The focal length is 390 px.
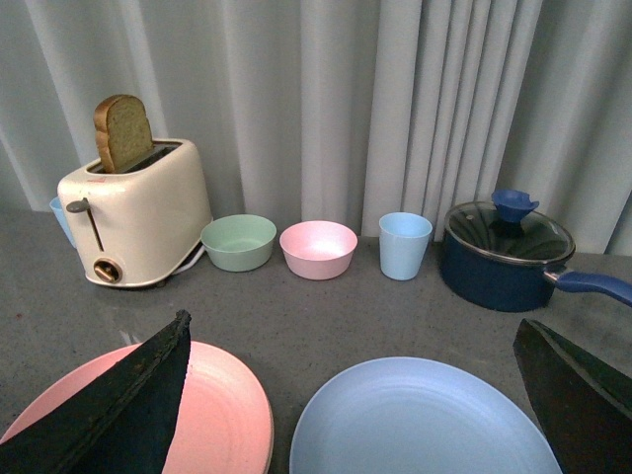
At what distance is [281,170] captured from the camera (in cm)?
67.3

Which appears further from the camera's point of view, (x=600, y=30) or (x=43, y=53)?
(x=43, y=53)

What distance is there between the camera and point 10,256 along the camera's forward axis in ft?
2.062

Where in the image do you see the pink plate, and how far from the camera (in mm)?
(223, 405), 380 mm

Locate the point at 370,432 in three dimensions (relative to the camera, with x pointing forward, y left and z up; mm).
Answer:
(369, -51, -179)

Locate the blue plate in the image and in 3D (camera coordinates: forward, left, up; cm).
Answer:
(425, 424), at (37.6, -10.5, -17.6)

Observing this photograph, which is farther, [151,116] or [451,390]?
[151,116]

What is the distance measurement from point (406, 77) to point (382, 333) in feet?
1.119

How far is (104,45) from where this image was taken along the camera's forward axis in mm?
607

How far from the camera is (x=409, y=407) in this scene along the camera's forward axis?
390 millimetres

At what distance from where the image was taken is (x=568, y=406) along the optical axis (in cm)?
8.1

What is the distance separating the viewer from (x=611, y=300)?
540mm

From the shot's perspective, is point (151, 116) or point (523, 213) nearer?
point (523, 213)

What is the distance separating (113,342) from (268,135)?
1.222ft

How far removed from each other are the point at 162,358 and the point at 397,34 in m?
0.531

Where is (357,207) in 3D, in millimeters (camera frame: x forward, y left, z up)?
(689, -73, 59)

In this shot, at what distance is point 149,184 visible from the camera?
19.84 inches

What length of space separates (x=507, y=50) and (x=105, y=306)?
24.79 inches

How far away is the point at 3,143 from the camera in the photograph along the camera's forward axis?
2.241 ft
